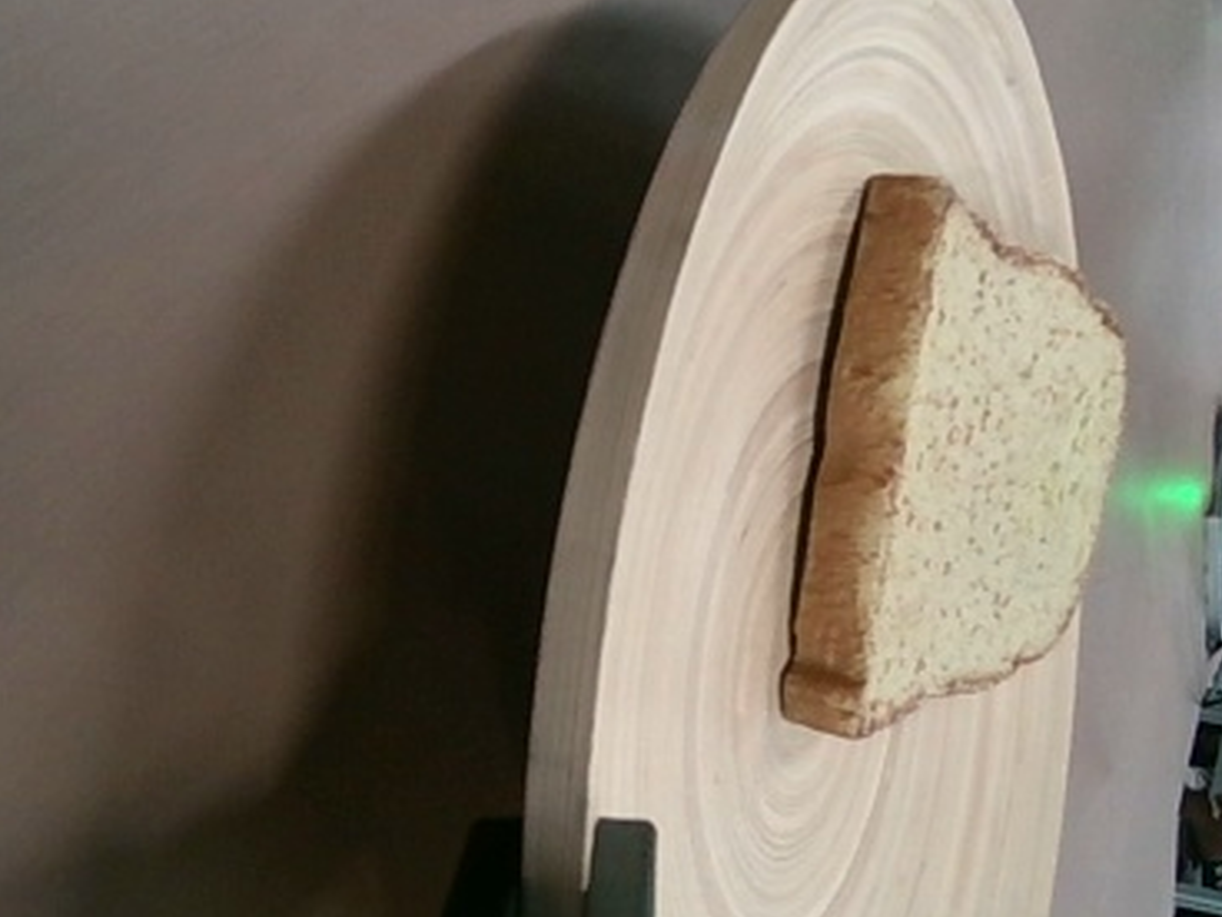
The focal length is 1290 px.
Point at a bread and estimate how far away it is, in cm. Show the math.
Position in the image: (971, 430)
Endpoints: (925, 698), (1000, 242)
Apparent span = sqrt((1000 - 925)^2 + (698 - 242)^2) = 462 px
Real span ≈ 10.3 cm
Distance = focal length * real span / apparent span = 1290 * 10.3 / 462 = 28.8 cm
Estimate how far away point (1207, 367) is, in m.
1.04
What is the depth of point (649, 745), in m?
0.21
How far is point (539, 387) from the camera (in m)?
0.22
